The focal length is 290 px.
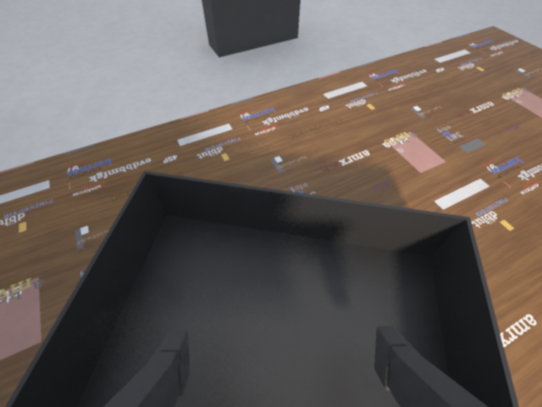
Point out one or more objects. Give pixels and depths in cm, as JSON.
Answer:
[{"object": "bin", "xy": [270, 300], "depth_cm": 19.9}]

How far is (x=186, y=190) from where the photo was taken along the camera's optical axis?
207 mm

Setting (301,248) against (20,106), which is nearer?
(301,248)

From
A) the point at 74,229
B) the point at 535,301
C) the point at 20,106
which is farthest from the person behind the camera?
the point at 20,106

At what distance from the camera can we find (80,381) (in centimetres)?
16.5

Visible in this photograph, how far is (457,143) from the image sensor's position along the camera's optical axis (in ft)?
0.967

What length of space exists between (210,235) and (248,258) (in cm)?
3.6

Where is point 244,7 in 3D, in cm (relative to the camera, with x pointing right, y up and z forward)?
(-17.5, 128.4, 192.6)

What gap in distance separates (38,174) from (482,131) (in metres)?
0.437

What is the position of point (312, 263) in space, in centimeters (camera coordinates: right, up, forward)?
(3.1, -4.4, 21.5)

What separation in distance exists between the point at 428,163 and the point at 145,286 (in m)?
0.266

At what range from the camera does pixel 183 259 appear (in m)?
0.217

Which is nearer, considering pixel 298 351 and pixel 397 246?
pixel 298 351

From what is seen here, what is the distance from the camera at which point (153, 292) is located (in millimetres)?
202

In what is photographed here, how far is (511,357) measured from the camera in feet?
0.596

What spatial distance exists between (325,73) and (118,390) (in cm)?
211.0

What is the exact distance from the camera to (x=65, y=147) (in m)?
1.554

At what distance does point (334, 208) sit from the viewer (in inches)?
7.58
